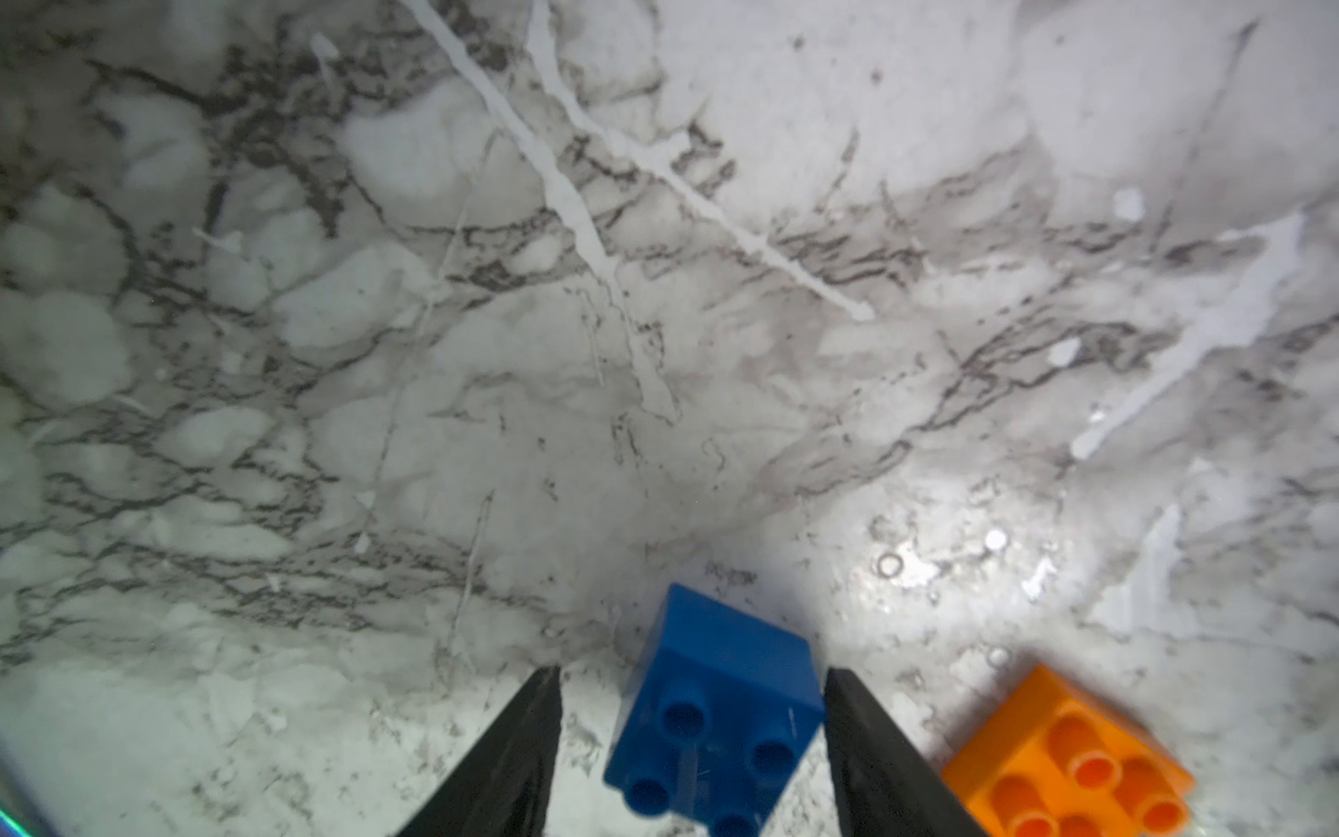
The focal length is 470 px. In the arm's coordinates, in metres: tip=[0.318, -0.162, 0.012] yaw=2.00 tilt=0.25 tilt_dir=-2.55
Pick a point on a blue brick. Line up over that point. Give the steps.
Blue brick: at (713, 713)
Going straight down, the gripper lands at: (685, 691)
Gap right in the picture: about 0.005 m
Gap up in the picture: about 0.013 m, ignoring height (the point only appears below the landing spot because of the viewpoint)
Picture right, in the arm's axes = (cos(yaw), sin(yaw)) = (cos(2.00), sin(2.00)) = (-0.416, 0.909)
Picture up, in the arm's axes = (-sin(yaw), cos(yaw)) = (-0.909, -0.416)
Move = gap right * picture right + gap up * picture up = 0.005 * (-0.416, 0.909) + 0.013 * (-0.909, -0.416) = (-0.014, -0.001) m
Goal = tip + move = (0.318, -0.162) + (-0.014, -0.001) = (0.304, -0.163) m
Distance to move = sqrt((-0.014)^2 + (-0.001)^2) = 0.014 m
Lined up before the move (within 0.02 m)? 0.014 < 0.02, so yes
